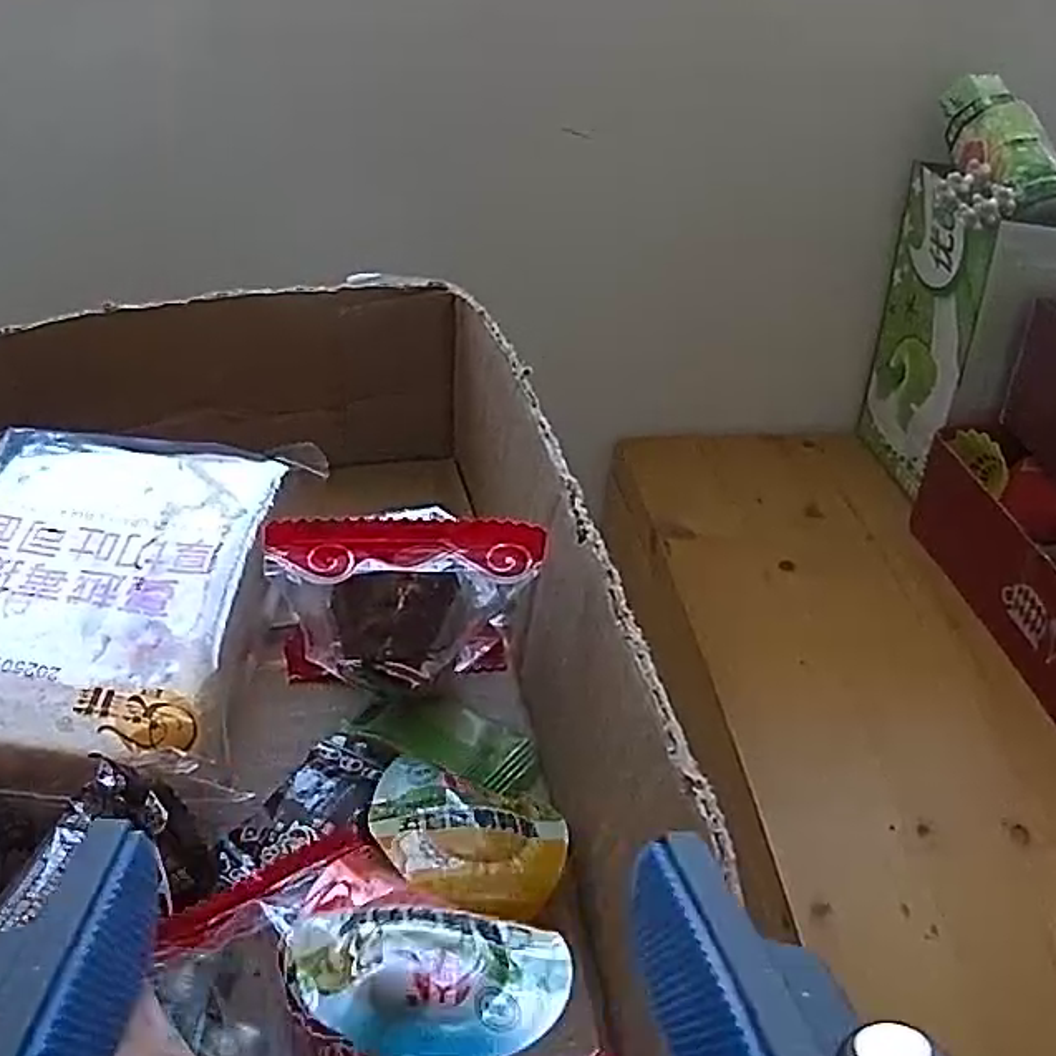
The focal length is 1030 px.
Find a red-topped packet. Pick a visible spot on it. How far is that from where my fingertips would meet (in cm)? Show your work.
Where the fingertips would meet: at (393, 870), depth ≈ 12.9 cm
Red-topped packet: at (393, 607), depth ≈ 21.1 cm
Forward = object depth − fingertip depth = 21.1 − 12.9 = 8.2 cm
Right of the fingertips ≈ 0.1 cm
Down from the fingertips ≈ -3.3 cm
Distance = √(forward² + right² + down²) = √(8.2² + 0.1² + (-3.3)²) = 8.8 cm
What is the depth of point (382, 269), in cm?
70.0
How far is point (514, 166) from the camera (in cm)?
64.8
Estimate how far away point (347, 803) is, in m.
0.216
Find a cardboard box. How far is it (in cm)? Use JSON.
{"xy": [393, 375], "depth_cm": 31.3}
